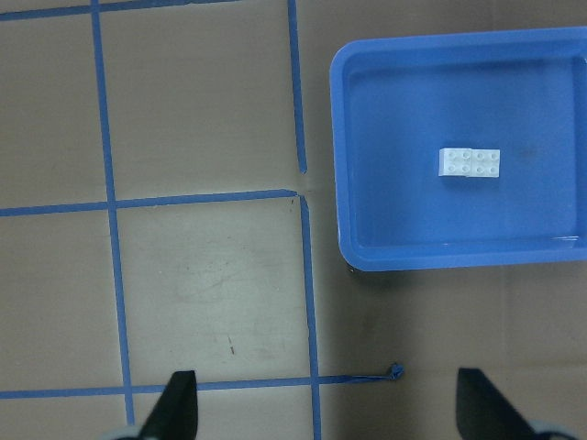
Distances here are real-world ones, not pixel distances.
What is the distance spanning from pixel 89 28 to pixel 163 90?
11.8cm

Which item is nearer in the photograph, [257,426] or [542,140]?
[542,140]

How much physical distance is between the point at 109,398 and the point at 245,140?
37.5cm

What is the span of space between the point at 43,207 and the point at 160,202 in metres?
0.15

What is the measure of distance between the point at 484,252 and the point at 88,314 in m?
0.49

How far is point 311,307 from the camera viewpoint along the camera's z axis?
535mm

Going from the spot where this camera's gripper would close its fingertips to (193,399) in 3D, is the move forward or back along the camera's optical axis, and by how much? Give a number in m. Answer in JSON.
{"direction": "back", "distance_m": 0.020}

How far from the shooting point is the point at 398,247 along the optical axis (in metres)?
0.53

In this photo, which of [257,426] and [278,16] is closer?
[278,16]

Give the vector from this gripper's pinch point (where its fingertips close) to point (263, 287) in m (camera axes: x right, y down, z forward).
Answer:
(-0.053, 0.025, 0.375)

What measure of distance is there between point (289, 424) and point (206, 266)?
230 mm

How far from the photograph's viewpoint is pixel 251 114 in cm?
52.3

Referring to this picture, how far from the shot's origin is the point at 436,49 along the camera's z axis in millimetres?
479

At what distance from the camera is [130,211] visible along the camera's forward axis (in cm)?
53.4

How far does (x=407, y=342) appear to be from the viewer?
0.54 meters

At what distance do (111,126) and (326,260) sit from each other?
31.6cm

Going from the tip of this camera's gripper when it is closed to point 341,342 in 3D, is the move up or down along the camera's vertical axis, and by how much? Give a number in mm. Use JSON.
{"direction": "down", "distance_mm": 95}

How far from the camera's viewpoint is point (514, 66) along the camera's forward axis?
50.8 cm

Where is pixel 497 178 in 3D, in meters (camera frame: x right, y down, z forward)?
(0.245, -0.053, 0.517)

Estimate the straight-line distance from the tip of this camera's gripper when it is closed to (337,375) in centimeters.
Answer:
40.6

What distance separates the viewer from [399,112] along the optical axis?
515 millimetres

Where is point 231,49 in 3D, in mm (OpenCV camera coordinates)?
(-78, -211, 518)

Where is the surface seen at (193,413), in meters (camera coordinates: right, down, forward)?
(-0.034, 0.063, 0.139)

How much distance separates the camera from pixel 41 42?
1.718 ft
